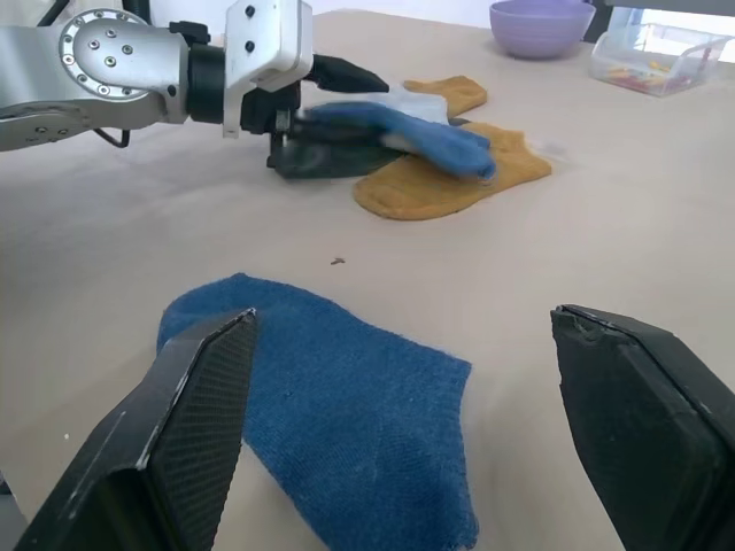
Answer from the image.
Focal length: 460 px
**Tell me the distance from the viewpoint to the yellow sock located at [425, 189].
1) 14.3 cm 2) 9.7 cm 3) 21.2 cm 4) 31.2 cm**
4

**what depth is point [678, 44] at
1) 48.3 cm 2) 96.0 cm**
1

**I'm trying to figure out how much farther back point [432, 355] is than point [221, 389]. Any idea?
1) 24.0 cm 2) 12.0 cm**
2

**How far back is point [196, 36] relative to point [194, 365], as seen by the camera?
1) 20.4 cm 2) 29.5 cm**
1

